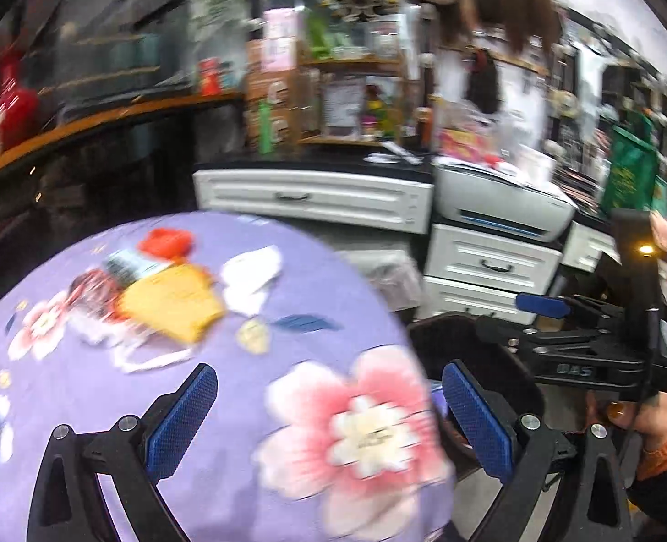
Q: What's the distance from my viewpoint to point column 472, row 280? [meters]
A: Depth: 0.771 meters.
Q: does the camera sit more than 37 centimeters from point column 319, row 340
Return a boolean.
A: false
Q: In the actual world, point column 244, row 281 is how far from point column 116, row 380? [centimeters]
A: It comes to 17.0 centimeters.
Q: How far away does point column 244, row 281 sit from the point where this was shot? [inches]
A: I'd say 11.3 inches.
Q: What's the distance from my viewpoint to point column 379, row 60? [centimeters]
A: Estimated at 65.6 centimeters.
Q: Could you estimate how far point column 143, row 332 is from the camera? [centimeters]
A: Its depth is about 22.3 centimeters.
